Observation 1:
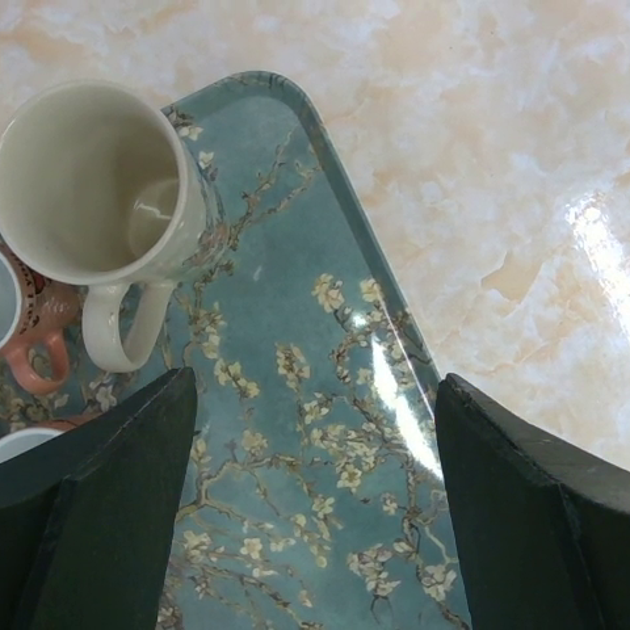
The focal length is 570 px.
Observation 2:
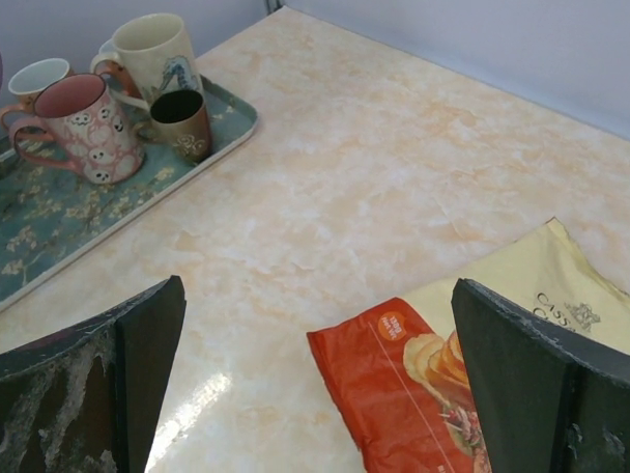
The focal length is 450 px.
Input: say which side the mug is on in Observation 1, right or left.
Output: left
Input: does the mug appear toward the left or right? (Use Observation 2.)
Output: left
